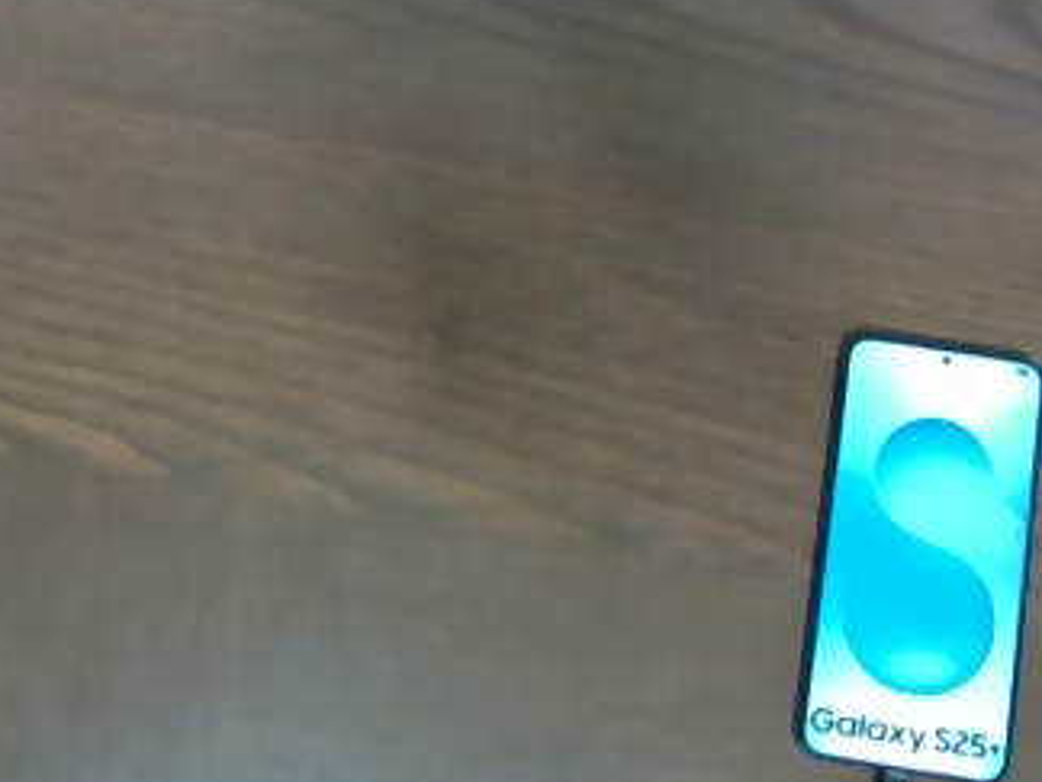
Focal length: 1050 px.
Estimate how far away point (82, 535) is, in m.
0.390
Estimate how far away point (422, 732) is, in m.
0.381
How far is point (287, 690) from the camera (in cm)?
38.3
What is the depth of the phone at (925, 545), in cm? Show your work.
Real size: about 15.6 cm
Edge pixels: (899, 766), (949, 344)
Size in pixels = sqrt((949 - 899)^2 + (766 - 344)^2) = 425 px
Depth = focal length * real size / size in pixels = 1050 * 15.6 / 425 = 38.5 cm
